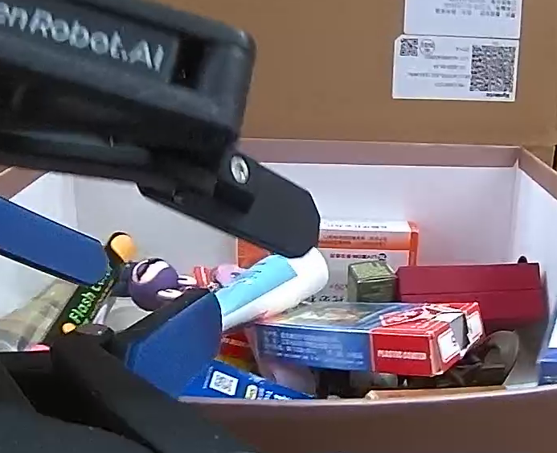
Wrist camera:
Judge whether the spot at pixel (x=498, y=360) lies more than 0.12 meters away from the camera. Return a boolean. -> True
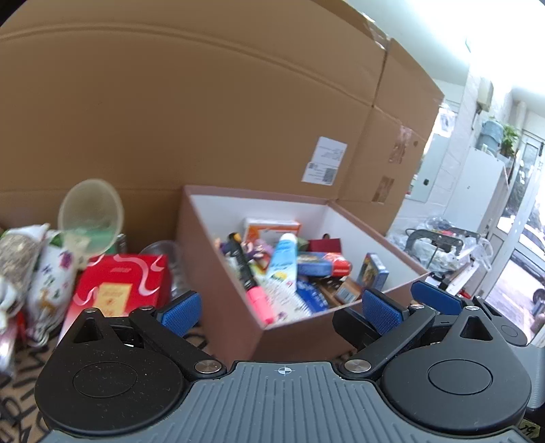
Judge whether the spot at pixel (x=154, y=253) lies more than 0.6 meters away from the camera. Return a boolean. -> False
